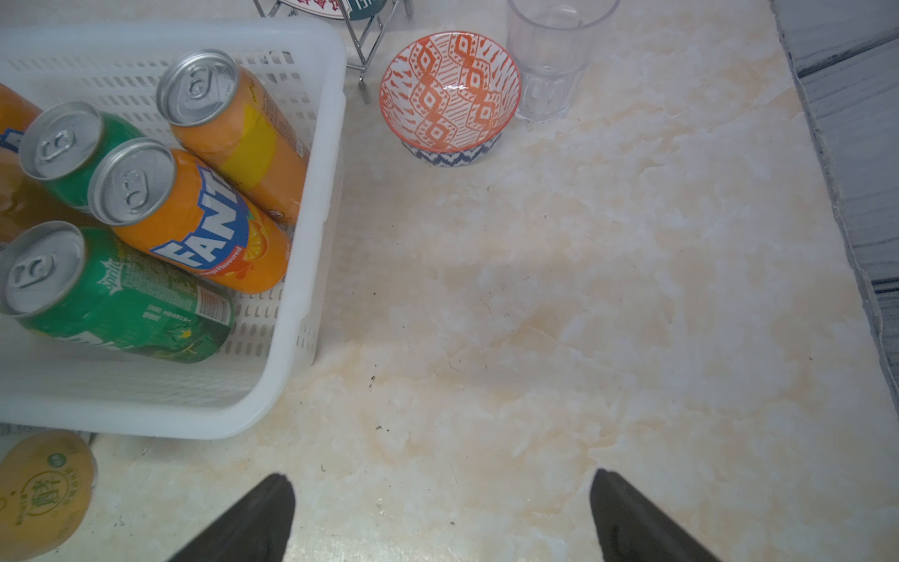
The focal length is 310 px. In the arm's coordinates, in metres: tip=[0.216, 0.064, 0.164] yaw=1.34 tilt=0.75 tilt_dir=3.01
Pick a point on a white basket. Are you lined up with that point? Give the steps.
White basket: at (312, 272)
Where the gripper would land if it went straight down: (463, 425)
Gap right in the picture: about -0.078 m
Gap up in the picture: about 0.080 m
Picture right, in the arm's axes = (cos(yaw), sin(yaw)) = (cos(1.34), sin(1.34)) = (0.229, 0.973)
Picture up, in the arm's axes = (-sin(yaw), cos(yaw)) = (-0.973, 0.229)
Move = gap right * picture right + gap up * picture up = -0.078 * (0.229, 0.973) + 0.080 * (-0.973, 0.229) = (-0.096, -0.058) m
Goal = tip + move = (0.216, 0.064) + (-0.096, -0.058) = (0.120, 0.006) m
Distance to move = sqrt((-0.096)^2 + (-0.058)^2) = 0.112 m
Lined up (within 0.02 m)? 0.112 >= 0.02, so no
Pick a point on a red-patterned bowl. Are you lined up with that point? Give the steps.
Red-patterned bowl: at (450, 97)
Where the gripper would land if it went straight down: (463, 425)
Gap right in the picture: about -0.008 m
Gap up in the picture: about 0.276 m
Picture right, in the arm's axes = (cos(yaw), sin(yaw)) = (cos(1.34), sin(1.34)) = (0.229, 0.973)
Picture up, in the arm's axes = (-sin(yaw), cos(yaw)) = (-0.973, 0.229)
Move = gap right * picture right + gap up * picture up = -0.008 * (0.229, 0.973) + 0.276 * (-0.973, 0.229) = (-0.270, 0.055) m
Goal = tip + move = (0.216, 0.064) + (-0.270, 0.055) = (-0.054, 0.119) m
Distance to move = sqrt((-0.270)^2 + 0.055^2) = 0.276 m
Lined up (within 0.02 m)? 0.276 >= 0.02, so no
